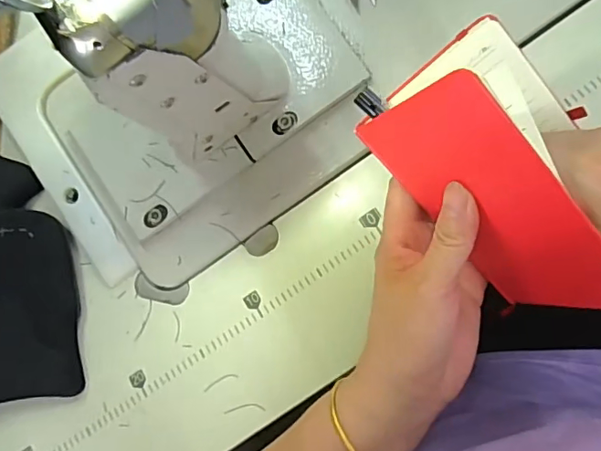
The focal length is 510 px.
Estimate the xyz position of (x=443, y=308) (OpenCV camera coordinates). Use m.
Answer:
(0.072, 0.041, 0.251)

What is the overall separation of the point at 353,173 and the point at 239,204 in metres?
0.084

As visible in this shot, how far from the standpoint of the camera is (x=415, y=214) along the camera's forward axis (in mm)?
285

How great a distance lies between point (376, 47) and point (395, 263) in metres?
0.161

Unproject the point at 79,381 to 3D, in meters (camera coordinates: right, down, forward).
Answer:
(-0.156, 0.110, 0.381)

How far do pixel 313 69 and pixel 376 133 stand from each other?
0.375ft

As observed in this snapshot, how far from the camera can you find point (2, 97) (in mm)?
402

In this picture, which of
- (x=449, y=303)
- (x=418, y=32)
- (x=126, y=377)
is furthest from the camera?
(x=126, y=377)

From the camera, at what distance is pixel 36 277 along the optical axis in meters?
0.380

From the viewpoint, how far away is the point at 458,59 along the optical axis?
0.258 meters

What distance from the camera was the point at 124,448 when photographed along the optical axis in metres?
0.373

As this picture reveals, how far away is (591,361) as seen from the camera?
1.246ft

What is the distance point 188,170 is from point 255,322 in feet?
0.381

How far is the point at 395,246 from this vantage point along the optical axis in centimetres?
28.1

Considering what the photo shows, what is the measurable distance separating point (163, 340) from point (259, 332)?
0.071m

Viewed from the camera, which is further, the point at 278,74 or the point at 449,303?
the point at 278,74

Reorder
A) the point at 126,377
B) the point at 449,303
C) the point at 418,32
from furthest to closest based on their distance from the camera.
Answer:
1. the point at 126,377
2. the point at 418,32
3. the point at 449,303

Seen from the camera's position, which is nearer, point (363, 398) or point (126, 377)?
point (363, 398)

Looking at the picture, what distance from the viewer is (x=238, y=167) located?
362 millimetres

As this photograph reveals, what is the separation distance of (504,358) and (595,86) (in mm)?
208

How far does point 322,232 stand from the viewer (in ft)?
1.166

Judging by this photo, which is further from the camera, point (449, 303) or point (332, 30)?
point (332, 30)

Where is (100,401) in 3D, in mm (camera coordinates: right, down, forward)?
(-141, 124, 380)
